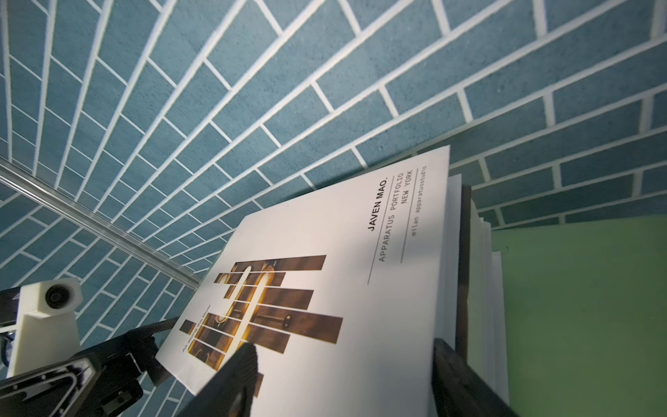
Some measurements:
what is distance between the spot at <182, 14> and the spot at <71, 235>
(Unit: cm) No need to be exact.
66 centimeters.
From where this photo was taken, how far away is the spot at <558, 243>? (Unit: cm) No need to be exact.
19 centimeters.
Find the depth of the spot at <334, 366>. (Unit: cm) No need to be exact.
11 centimeters.
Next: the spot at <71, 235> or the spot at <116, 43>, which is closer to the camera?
The spot at <116, 43>.
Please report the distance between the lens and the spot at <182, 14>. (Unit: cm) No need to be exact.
23 centimeters.
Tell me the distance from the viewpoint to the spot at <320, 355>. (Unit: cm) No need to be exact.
12 centimeters.
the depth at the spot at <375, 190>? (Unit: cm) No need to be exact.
18 centimeters.
